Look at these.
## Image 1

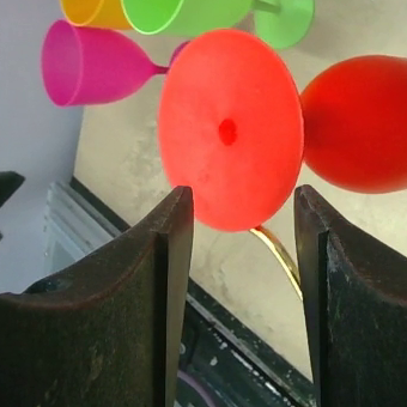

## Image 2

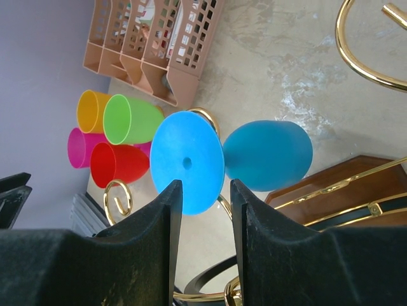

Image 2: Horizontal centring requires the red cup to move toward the right.
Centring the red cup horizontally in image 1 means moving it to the left.
